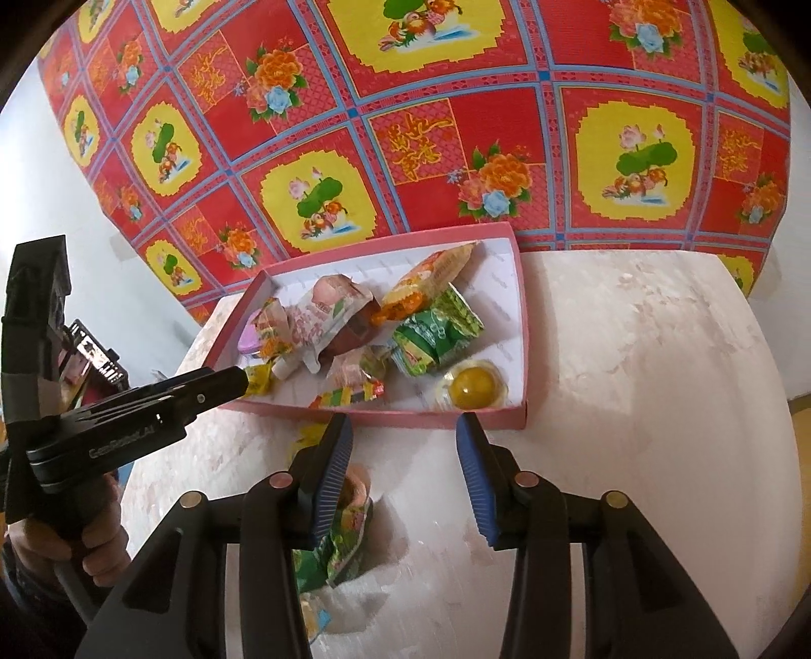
### The green packet — how long is it (centimetres)? Use a full sentence.
At full length, the green packet measures close to 5.9 centimetres.

### distance from camera to the green packet (centimetres)? Use a full sentence.
The distance from the camera to the green packet is 18.9 centimetres.

### How about the green packet, does it exceed 6 centimetres across? Answer yes or no.
No.

### Estimate the distance that separates the pink-rimmed white box seen at [491, 280] and the green packet seen at [435, 335]. Measure in centimetres. Use a full sentence.
The 3D distance between the pink-rimmed white box seen at [491, 280] and the green packet seen at [435, 335] comes to 9.1 centimetres.

### I'd like the distance from the camera to the pink-rimmed white box. Measure in centimetres. Use a full sentence.
The range from the camera to the pink-rimmed white box is 24.7 centimetres.

